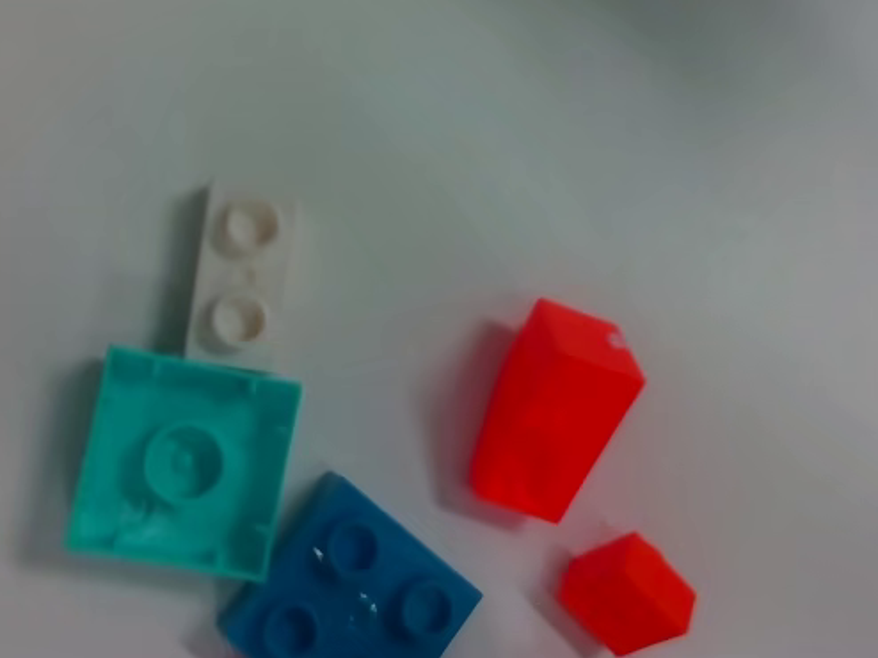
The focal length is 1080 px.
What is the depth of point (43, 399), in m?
0.178
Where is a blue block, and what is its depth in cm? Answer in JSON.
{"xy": [359, 603], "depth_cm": 17.6}
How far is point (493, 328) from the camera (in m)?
0.195
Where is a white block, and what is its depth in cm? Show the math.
Pixel: (247, 228)
Opposite edges: (228, 363), (254, 194)
Apparent span = sqrt((254 - 228)^2 + (363 - 194)^2) = 171 px
Physical span ≈ 2.8 cm
Distance from the camera = focal length * physical span / apparent span = 1080 * 2.8 / 171 = 17.7 cm
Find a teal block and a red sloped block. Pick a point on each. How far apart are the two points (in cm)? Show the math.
Teal block: at (189, 438), depth ≈ 17.6 cm
Red sloped block: at (567, 385), depth ≈ 17.6 cm
Gap across the image ≈ 6.2 cm
Depth gap = 17.6 - 17.6 = 0.0 cm
Total distance = sqrt(gap across the image^2 + depth gap^2) = sqrt(6.2^2 + 0.0^2) = 6.2 cm
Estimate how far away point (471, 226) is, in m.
0.197
